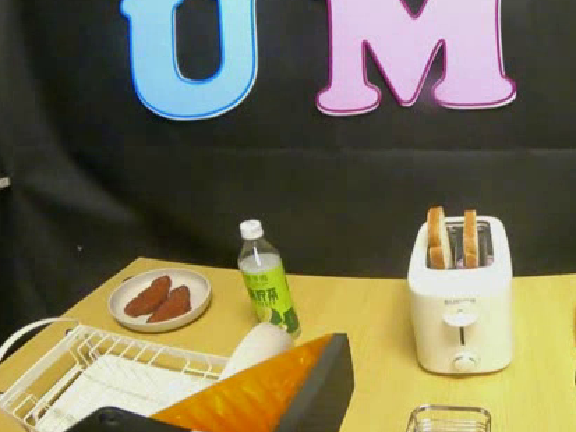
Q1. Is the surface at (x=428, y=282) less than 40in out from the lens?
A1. Yes

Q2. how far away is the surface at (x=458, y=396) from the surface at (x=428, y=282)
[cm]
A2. 17.3cm

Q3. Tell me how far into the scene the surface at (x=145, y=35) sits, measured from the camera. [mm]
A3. 819mm

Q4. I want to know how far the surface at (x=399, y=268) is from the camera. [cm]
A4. 85.8cm

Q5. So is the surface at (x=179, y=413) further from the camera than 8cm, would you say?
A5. Yes

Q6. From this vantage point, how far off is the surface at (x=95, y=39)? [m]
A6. 0.857m

